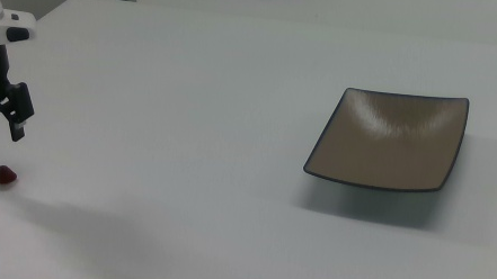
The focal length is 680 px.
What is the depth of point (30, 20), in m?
1.074
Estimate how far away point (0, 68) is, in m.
1.071
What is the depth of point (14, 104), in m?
1.077
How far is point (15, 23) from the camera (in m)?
1.050
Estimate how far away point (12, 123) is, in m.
1.105
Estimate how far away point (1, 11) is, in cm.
104.9
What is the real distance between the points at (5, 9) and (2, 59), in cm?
7.9
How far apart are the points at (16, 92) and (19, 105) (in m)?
0.022
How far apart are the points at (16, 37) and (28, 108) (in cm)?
12.1
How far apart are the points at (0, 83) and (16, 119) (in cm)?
6.5
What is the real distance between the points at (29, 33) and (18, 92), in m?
0.097
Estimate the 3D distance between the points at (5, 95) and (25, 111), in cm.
4.4
